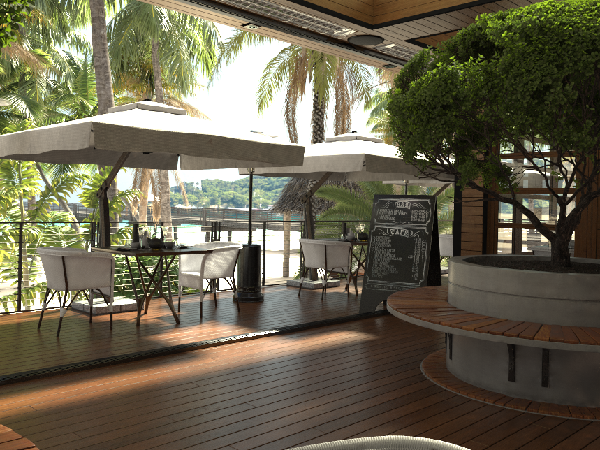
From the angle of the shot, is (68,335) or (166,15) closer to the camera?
(68,335)

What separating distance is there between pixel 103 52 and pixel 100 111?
1328mm

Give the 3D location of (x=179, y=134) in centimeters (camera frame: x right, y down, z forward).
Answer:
(-107, -80, 547)

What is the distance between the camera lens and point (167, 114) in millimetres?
6296

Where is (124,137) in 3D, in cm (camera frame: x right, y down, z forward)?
(-144, -72, 511)

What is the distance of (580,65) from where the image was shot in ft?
10.8

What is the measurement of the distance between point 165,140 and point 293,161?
5.06ft

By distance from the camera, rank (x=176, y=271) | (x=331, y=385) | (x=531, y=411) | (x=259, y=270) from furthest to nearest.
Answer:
1. (x=176, y=271)
2. (x=259, y=270)
3. (x=331, y=385)
4. (x=531, y=411)

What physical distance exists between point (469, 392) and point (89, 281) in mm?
3591

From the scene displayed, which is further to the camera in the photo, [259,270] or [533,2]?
[259,270]

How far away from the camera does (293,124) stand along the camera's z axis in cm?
1675

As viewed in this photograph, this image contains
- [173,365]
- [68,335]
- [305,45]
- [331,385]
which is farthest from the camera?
[305,45]

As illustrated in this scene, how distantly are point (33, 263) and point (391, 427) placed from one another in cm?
1184

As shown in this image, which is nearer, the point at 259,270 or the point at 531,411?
the point at 531,411

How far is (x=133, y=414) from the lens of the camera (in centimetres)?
370

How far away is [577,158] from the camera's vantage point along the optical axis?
7298mm

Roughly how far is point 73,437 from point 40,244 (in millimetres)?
10831

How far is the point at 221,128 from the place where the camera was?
6327 mm

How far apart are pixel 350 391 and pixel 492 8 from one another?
342 cm

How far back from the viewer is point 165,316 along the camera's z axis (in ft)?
22.4

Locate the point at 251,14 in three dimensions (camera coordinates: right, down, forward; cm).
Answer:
(-44, -191, 557)

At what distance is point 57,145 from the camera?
17.5 ft

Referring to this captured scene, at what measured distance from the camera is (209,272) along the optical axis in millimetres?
6836
